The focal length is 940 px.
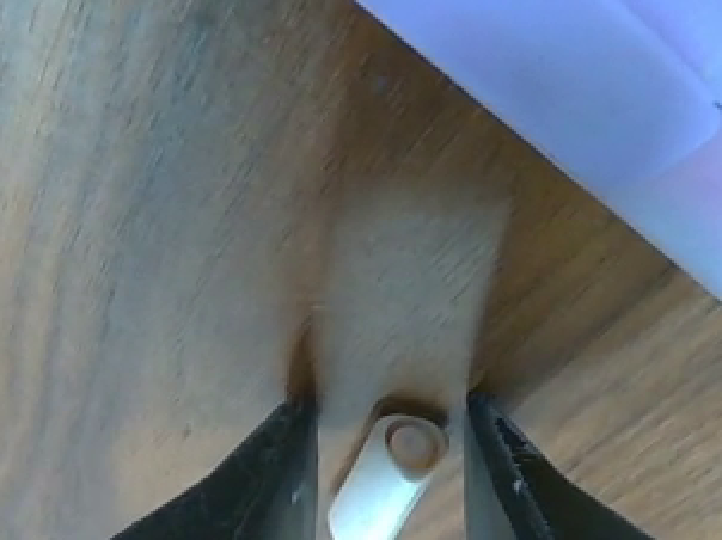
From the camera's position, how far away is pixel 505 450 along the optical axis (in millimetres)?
115

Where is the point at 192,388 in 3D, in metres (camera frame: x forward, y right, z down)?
(0.146, -0.026, 0.018)

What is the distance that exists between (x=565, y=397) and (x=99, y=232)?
0.234ft

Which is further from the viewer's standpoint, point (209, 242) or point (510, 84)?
point (209, 242)

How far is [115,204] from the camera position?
0.12 meters

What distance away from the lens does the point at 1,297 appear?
133mm

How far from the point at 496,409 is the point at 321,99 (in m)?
0.06

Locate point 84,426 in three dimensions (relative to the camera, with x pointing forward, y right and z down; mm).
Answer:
(155, -45, 26)

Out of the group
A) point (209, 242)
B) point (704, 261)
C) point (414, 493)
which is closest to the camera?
point (704, 261)

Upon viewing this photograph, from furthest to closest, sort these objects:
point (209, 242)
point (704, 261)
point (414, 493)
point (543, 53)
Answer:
1. point (414, 493)
2. point (209, 242)
3. point (704, 261)
4. point (543, 53)

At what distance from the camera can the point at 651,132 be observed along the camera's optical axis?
0.08 meters

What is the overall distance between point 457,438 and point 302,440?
36mm

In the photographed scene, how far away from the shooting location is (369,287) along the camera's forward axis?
0.13m

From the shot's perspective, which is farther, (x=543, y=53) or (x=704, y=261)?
(x=704, y=261)

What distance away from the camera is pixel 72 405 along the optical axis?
15.1cm

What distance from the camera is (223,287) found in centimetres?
12.8

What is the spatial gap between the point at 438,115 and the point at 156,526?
0.174 ft

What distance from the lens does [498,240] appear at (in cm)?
11.8

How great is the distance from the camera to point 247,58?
10.2 centimetres

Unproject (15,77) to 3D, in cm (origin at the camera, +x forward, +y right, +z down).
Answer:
(10.6, -3.8, -2.1)

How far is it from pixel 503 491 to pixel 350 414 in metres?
0.05

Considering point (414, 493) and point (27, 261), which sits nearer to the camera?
point (27, 261)

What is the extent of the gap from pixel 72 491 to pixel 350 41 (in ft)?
0.35
